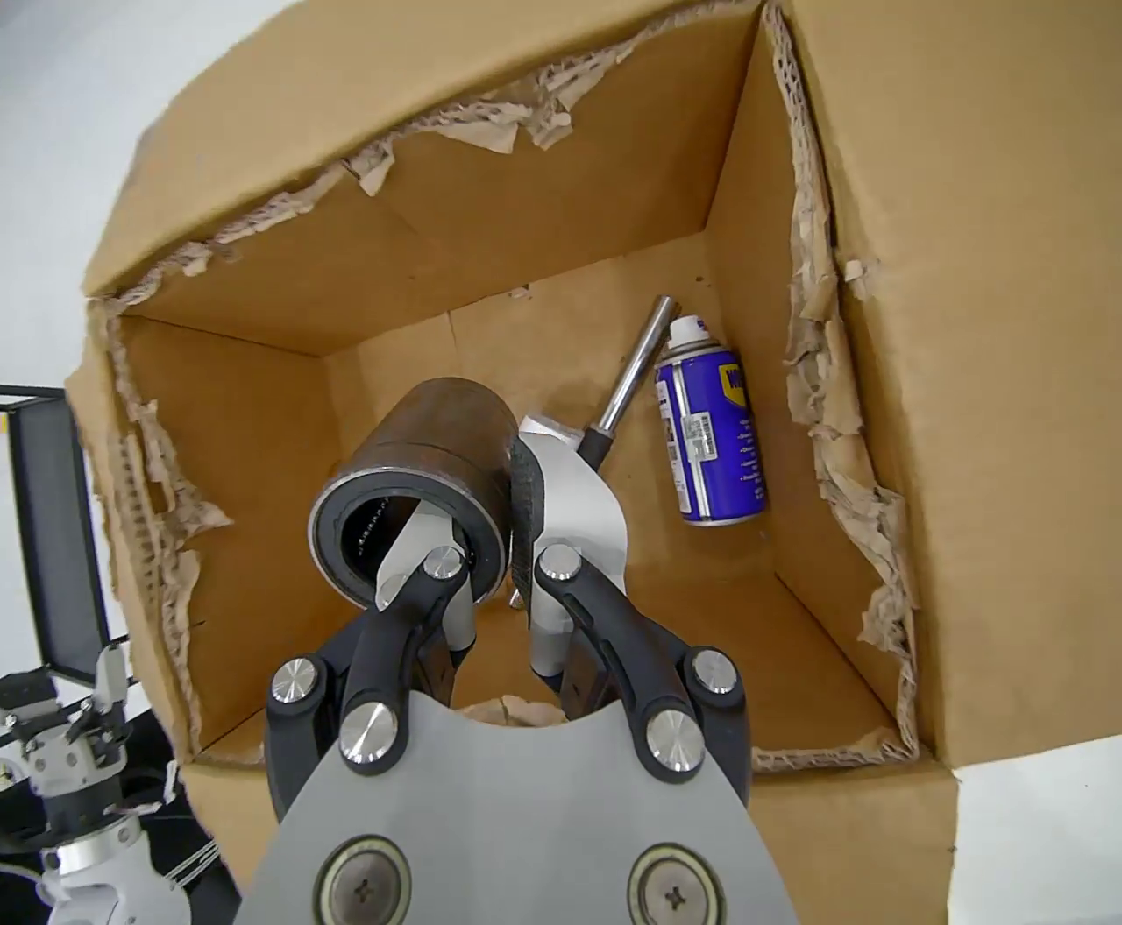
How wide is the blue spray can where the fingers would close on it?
4.1 centimeters or so.
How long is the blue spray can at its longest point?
Probably 10.3 centimeters.
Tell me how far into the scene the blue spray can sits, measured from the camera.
I'd estimate 19.6 centimeters.
